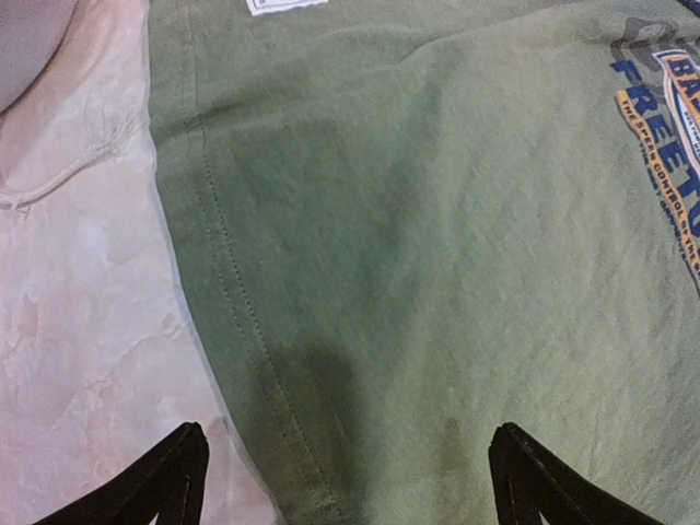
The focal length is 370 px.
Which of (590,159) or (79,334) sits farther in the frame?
(590,159)

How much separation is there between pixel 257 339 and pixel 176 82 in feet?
0.40

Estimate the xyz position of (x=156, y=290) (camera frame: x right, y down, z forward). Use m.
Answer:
(-0.075, 0.013, 0.133)

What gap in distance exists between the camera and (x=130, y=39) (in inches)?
5.99

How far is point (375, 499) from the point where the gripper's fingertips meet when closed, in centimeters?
5.3

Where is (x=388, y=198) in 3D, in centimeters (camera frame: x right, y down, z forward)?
(1.6, -2.3, 14.3)

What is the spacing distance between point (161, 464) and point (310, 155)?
0.12 meters

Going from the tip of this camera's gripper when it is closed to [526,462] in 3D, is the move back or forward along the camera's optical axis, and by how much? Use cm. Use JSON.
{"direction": "back", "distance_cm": 2.1}

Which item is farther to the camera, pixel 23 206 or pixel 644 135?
pixel 644 135

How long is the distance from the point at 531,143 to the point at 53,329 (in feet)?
0.76

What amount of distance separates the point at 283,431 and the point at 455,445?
6.7cm

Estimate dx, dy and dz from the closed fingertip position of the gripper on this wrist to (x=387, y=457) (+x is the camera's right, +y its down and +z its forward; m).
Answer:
(0.015, 0.024, 0.034)

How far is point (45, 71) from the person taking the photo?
14.6 cm

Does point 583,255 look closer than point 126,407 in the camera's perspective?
No

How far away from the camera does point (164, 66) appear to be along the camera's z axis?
0.490 feet

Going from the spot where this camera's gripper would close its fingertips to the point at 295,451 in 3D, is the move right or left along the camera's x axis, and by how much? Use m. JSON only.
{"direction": "left", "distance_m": 0.019}

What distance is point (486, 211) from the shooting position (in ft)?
0.48

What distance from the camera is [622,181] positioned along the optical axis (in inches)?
6.04

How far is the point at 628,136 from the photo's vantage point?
15.9 cm

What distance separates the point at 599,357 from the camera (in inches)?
5.43

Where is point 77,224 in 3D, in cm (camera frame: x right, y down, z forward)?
(-12.0, -1.4, 13.5)

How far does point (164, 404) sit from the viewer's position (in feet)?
0.41

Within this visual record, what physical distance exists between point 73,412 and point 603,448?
241 mm

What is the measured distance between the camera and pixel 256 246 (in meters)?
0.14

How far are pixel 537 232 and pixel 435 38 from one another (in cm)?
10.6
